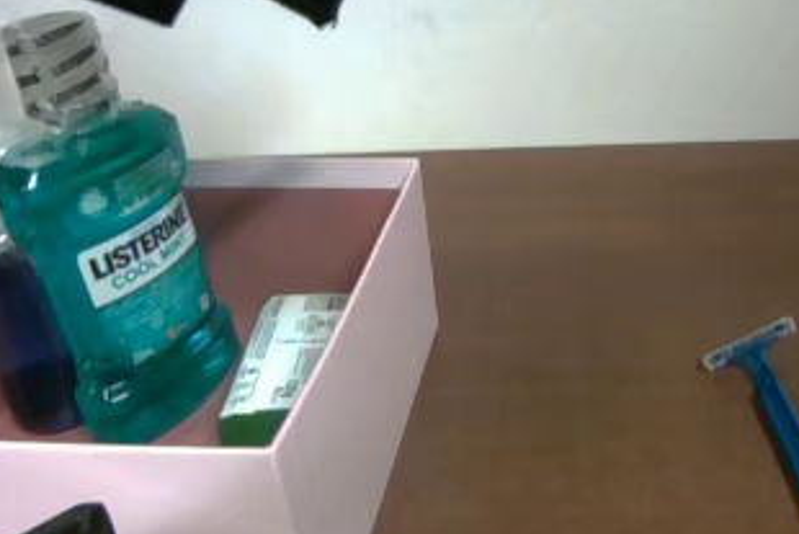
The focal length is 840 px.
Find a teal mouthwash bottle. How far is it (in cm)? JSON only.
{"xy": [86, 181], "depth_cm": 30.0}
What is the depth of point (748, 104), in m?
0.61
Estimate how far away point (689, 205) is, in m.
0.54
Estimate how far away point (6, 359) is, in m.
0.34
